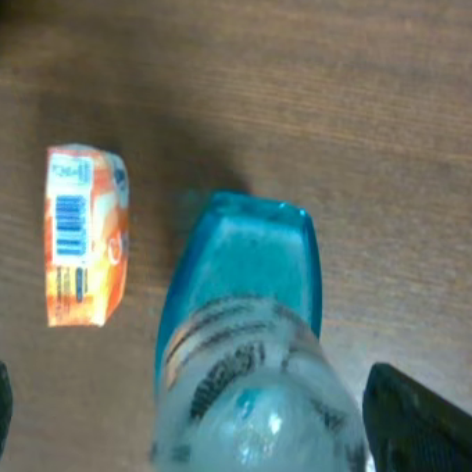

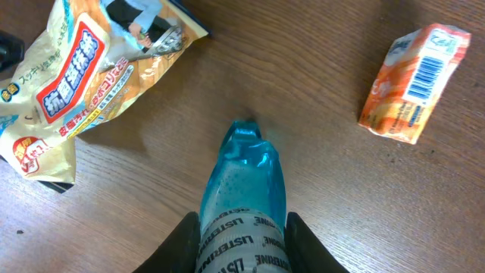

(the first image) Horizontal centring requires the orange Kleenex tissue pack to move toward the right.
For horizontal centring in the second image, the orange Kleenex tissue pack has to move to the left.
